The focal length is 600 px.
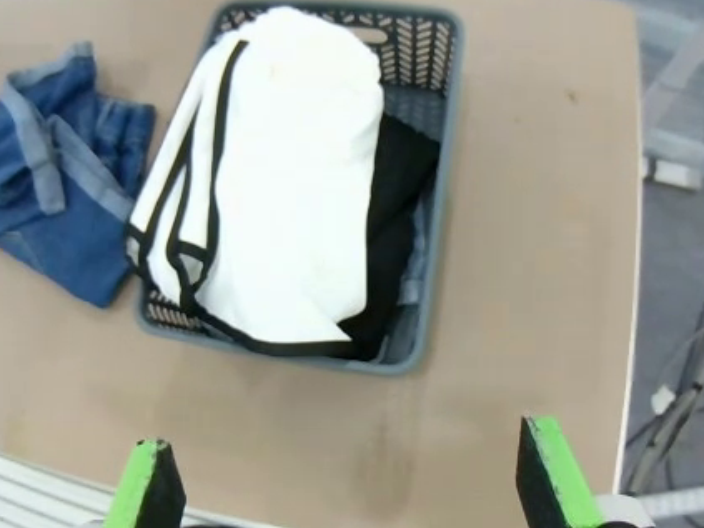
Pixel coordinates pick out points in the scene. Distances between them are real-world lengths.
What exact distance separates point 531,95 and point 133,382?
0.49 m

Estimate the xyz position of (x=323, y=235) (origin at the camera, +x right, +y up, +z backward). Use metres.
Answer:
(-0.020, 0.020, -0.416)

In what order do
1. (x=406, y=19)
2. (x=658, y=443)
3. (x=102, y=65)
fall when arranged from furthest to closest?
(x=658, y=443) → (x=102, y=65) → (x=406, y=19)

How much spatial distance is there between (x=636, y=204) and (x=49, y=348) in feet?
2.02

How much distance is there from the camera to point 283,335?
0.38 meters

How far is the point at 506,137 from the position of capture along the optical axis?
573 mm

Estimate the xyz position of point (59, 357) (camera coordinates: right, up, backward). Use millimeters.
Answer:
(-306, -94, -574)

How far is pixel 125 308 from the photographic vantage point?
57.7 centimetres

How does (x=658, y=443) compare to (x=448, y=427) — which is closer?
(x=448, y=427)

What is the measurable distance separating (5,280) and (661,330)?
140.5cm

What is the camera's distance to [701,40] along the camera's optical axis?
88.2 centimetres

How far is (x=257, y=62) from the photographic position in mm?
430

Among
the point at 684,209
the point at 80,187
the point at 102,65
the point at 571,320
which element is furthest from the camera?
the point at 684,209

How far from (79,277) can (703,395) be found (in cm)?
140.9

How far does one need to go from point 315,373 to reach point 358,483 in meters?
0.11

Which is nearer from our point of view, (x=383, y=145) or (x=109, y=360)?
(x=383, y=145)

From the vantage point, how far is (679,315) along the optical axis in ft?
4.50

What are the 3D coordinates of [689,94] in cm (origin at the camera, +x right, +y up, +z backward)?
(95.1, 49.2, -147.9)

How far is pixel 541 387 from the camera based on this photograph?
51.5 centimetres

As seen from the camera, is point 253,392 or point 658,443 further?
point 658,443

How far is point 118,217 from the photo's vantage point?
0.56m

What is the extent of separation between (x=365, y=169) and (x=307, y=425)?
0.784ft

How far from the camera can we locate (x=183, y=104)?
447 mm
